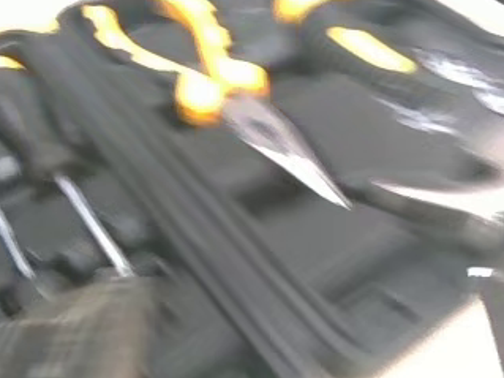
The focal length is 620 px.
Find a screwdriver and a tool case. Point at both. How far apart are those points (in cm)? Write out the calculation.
Screwdriver: pixel (11, 103), depth ≈ 25.8 cm
Tool case: pixel (293, 293), depth ≈ 19.1 cm
Gap in the image plane ≈ 13.5 cm
Depth gap = 25.8 − 19.1 = 6.7 cm
Straight-line distance = √(gap in the image plane² + depth gap²) = √(13.5² + 6.7²) = 15.1 cm
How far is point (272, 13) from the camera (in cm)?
28.7
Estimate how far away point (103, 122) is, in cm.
24.5
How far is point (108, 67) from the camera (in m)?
0.267
